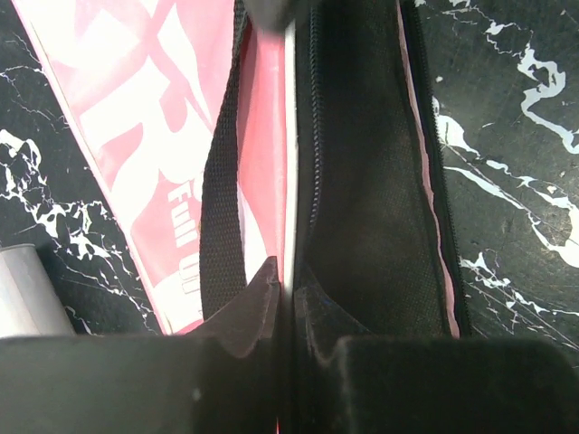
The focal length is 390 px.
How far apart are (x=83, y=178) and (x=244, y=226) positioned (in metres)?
0.168

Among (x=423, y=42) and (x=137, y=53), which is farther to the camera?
(x=137, y=53)

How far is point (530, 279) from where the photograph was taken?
17.4 centimetres

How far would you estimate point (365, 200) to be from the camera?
18.0 centimetres

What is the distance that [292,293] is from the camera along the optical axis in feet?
0.366

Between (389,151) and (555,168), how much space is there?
6.9cm

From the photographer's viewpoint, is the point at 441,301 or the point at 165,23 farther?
the point at 165,23

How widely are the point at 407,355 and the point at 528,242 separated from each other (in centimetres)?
16.9

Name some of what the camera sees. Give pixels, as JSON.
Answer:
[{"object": "black strap", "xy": [220, 208]}]

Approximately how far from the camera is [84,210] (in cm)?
27.8

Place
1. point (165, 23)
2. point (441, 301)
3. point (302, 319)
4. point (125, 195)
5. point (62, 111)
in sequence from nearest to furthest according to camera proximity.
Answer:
point (302, 319) → point (441, 301) → point (165, 23) → point (125, 195) → point (62, 111)

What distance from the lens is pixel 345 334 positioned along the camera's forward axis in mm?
80

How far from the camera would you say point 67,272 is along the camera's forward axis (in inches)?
11.67

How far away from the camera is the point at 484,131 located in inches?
6.74

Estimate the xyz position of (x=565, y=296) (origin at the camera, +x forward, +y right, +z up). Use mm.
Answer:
(169, 122, -35)

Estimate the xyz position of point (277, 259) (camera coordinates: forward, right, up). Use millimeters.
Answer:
(137, -4, -15)

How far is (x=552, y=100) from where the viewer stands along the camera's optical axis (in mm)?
160

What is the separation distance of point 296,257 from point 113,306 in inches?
8.35
